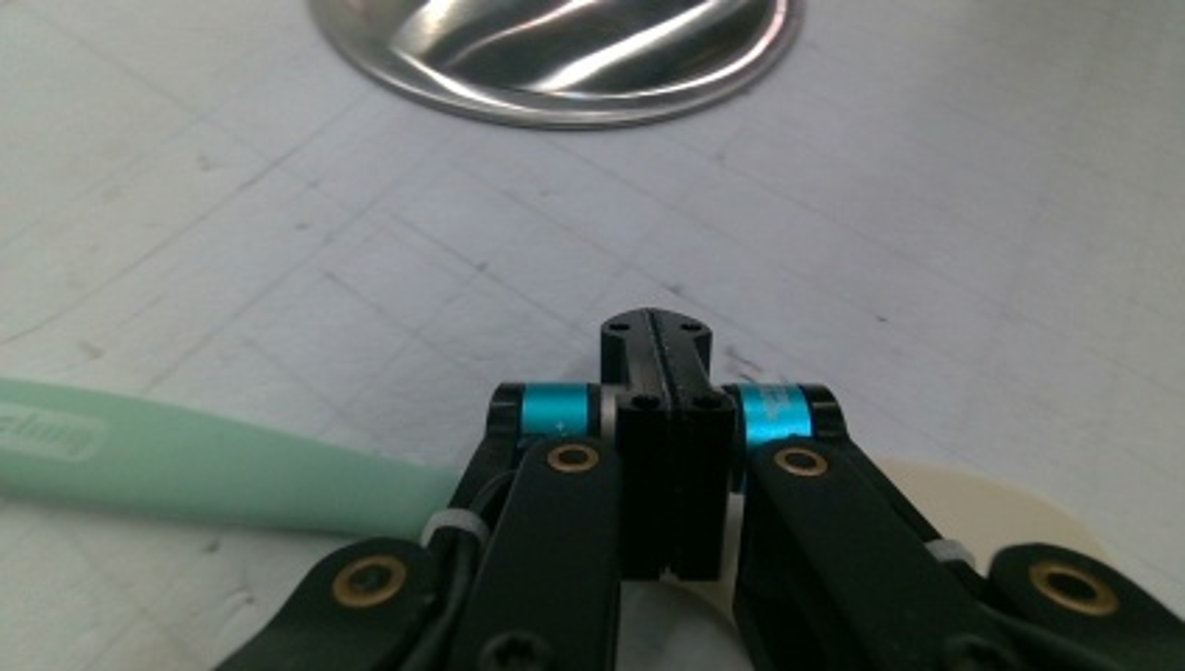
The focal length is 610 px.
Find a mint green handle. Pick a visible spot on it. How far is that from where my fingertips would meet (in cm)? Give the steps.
Where the fingertips would meet: pixel (644, 375), depth ~ 11.4 cm
Mint green handle: pixel (180, 465), depth ~ 9.8 cm
Ahead = object depth - fingertip depth = 9.8 - 11.4 = -1.6 cm
Right of the fingertips ~ -7.7 cm
Down from the fingertips ~ 1.4 cm
Distance = sqrt(ahead**2 + right**2 + down**2) = sqrt((-1.6)**2 + (-7.7)**2 + 1.4**2) = 8.0 cm
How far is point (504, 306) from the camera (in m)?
0.122
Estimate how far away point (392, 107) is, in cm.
15.0
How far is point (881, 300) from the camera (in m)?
0.129
